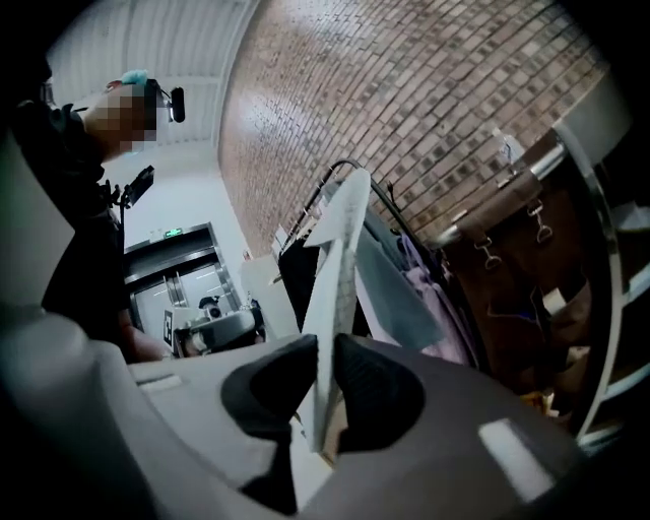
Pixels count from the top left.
Out of pixel (331, 137) and the slipper at (337, 274), the one further from the camera is pixel (331, 137).
Pixel (448, 157) has a depth from the camera of 45 cm.
Measured from the camera, pixel (237, 158) is 205 cm away.
When pixel (284, 320) and pixel (428, 215) are compared by camera distance, the farther is pixel (284, 320).
The z-distance from the camera to pixel (235, 157) is 213 cm.
